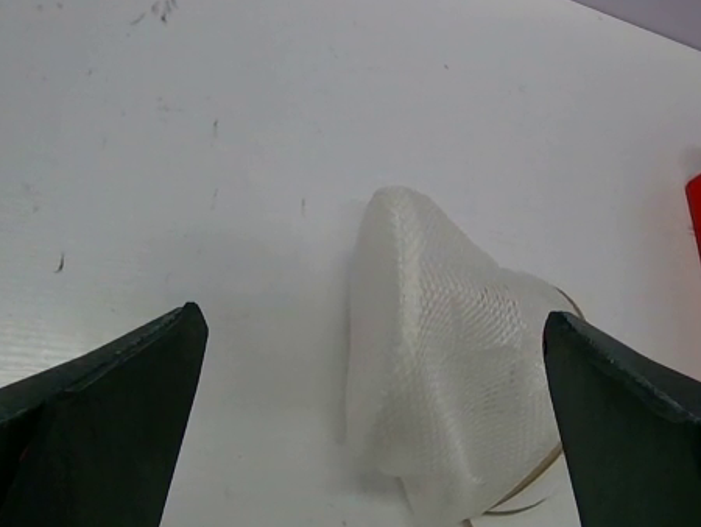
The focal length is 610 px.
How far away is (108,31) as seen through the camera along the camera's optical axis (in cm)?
45.2

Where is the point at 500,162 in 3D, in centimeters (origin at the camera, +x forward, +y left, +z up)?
(53.8, -13.5, 9.0)

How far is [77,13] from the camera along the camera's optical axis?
0.448m

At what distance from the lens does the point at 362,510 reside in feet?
1.317

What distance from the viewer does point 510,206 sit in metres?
0.525

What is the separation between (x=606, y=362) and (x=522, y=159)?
1.548 ft

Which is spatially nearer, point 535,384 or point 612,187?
point 535,384

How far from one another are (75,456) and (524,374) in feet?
0.948

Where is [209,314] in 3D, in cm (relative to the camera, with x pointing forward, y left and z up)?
(41.0, 9.2, -3.3)

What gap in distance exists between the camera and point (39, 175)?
40.3cm

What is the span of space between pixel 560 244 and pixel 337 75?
243mm

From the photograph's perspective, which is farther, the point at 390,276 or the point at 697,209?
the point at 697,209

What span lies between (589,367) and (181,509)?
319 mm

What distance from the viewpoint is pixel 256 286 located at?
427mm

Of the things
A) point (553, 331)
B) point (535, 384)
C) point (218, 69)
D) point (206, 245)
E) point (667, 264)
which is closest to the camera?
point (553, 331)

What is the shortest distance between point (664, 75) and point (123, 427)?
0.725m

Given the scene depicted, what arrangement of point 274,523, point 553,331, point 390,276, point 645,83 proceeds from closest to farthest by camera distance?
point 553,331
point 390,276
point 274,523
point 645,83

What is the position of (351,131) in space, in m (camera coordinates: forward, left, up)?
(0.494, -0.001, 0.107)

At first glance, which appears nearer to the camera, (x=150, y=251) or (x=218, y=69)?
(x=150, y=251)

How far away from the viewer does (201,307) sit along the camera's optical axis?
410mm

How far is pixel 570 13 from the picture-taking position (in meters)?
0.642

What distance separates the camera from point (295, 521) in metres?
0.386

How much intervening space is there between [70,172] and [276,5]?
222 millimetres
